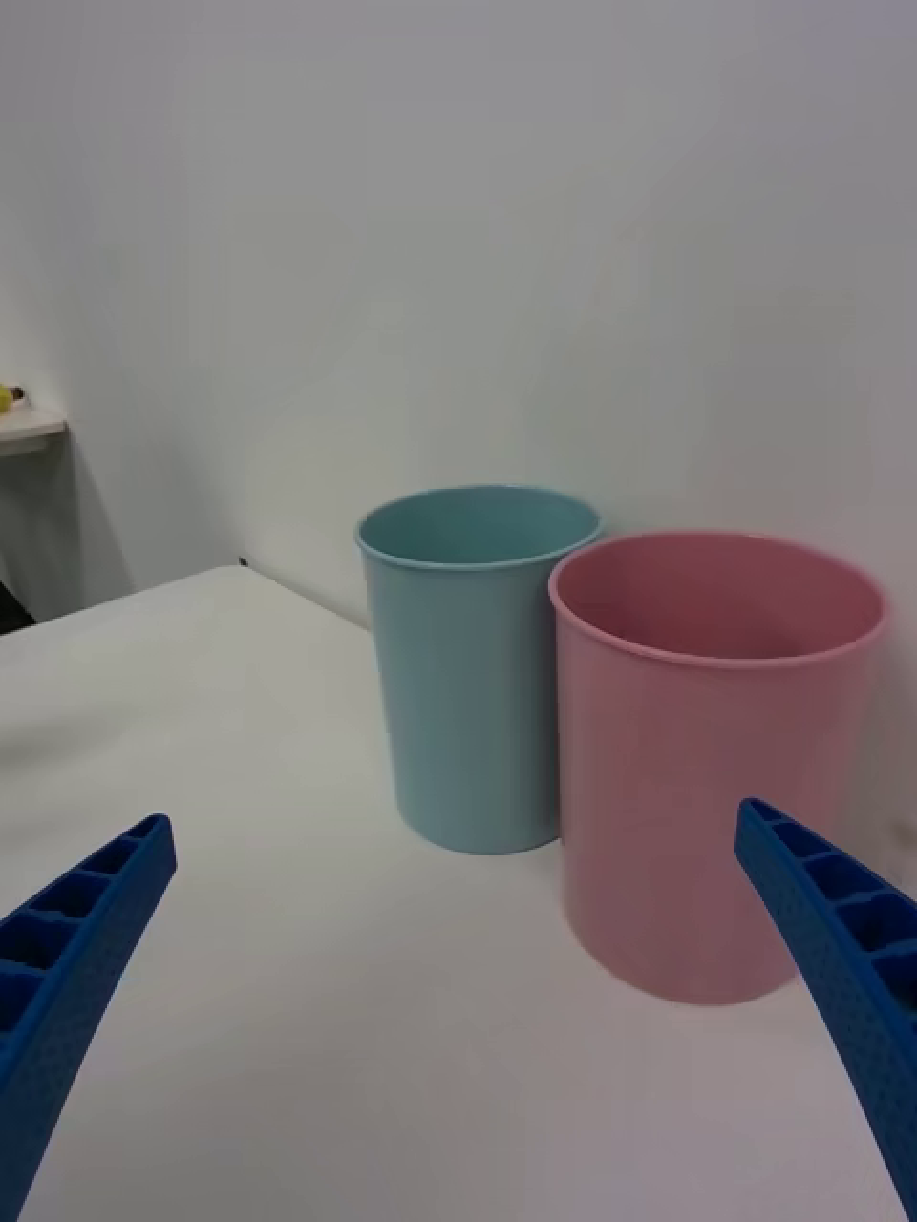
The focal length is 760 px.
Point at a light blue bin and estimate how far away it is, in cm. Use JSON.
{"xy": [480, 659], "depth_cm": 45.5}
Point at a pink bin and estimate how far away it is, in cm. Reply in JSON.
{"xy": [715, 755], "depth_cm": 34.0}
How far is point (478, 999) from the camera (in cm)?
42.7
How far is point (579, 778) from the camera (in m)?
0.406
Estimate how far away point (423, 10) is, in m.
0.519
